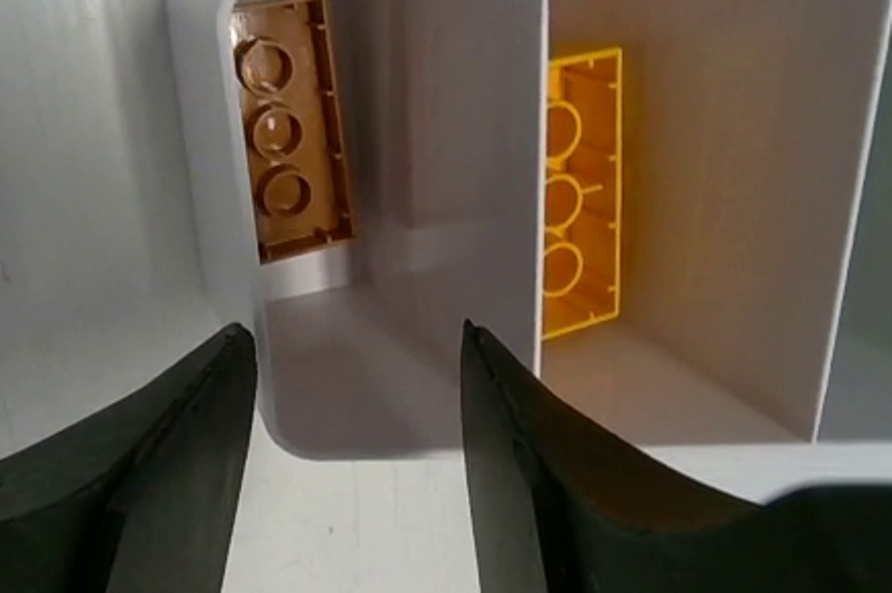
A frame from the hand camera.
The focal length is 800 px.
If the orange brick near x=291, y=125 started tipping sideways toward the yellow brick near x=584, y=187, which side of the orange brick near x=291, y=125, right or left as the camera sees it, would need a brace? right
If the yellow brick near x=584, y=187 were pushed to the left in the image, would it end up nearer the photo's centre? yes
Which direction of camera yaw, left or right, would bring the orange brick near x=291, y=125 closer to the middle of the image? left
